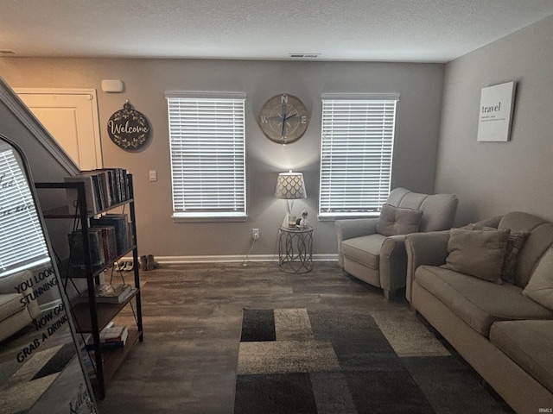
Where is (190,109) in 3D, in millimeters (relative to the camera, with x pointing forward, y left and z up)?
(3920, 1029, 1164)

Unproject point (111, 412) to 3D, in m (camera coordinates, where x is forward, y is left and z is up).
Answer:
(1.87, 0.94, -1.18)

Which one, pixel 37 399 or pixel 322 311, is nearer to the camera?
pixel 37 399

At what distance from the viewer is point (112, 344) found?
2318 mm

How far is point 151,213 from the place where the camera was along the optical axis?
13.5ft

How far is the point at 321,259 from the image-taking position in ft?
14.1

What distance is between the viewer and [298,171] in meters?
4.12

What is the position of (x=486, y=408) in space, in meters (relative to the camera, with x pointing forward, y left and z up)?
(1.88, -1.20, -1.16)

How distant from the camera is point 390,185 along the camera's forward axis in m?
4.24

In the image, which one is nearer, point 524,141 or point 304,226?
point 524,141

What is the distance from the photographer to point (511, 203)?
9.73 feet

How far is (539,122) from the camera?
104 inches

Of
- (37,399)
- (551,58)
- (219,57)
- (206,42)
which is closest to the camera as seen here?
(37,399)

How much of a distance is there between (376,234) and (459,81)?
6.44 feet

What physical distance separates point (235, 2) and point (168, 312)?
258 centimetres

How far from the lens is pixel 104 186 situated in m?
2.02

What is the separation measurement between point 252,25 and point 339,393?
2.79 m

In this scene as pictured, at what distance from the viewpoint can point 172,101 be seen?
12.8 ft

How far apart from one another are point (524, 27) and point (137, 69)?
12.6 feet

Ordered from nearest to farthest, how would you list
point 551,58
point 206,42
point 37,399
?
point 37,399, point 551,58, point 206,42

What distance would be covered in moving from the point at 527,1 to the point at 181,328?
3513 mm

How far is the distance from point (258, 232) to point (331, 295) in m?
1.33

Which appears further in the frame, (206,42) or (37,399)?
(206,42)
